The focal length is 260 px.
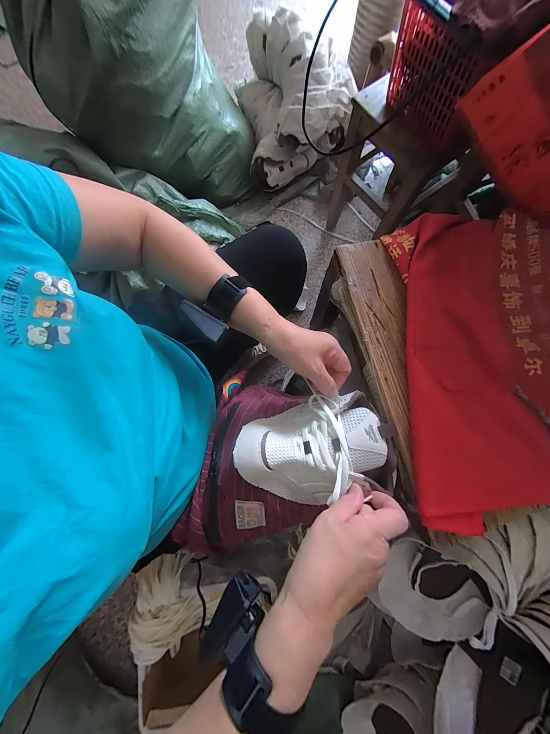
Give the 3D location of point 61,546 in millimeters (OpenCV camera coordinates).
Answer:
(-138, 115, 181)

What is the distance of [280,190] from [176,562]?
1.161 m

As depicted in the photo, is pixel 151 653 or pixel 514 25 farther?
pixel 151 653

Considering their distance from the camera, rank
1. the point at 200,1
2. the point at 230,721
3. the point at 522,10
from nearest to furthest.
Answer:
1. the point at 230,721
2. the point at 522,10
3. the point at 200,1

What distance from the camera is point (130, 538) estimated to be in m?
0.213

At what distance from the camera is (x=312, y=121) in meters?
0.714

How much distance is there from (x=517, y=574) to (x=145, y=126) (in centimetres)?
115.4

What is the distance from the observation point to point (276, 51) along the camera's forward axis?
69.9 cm

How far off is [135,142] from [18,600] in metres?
0.893

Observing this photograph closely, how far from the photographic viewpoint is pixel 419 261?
0.356m

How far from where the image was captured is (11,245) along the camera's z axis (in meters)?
0.187

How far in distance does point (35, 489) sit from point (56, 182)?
0.253 metres

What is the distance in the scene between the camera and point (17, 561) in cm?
16.7

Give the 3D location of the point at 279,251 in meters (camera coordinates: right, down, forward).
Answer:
(0.011, -0.216, 0.458)

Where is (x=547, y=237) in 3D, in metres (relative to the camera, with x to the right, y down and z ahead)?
(0.400, -0.193, 0.350)

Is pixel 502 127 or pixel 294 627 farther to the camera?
pixel 502 127

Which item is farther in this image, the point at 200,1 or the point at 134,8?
the point at 200,1

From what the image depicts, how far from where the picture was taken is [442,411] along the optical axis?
328 millimetres

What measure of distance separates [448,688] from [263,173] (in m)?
1.286

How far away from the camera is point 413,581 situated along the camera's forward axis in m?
0.465

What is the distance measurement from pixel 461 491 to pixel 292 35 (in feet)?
3.800

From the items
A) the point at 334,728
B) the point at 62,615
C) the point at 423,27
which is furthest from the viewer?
the point at 334,728

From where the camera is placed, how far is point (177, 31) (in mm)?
550
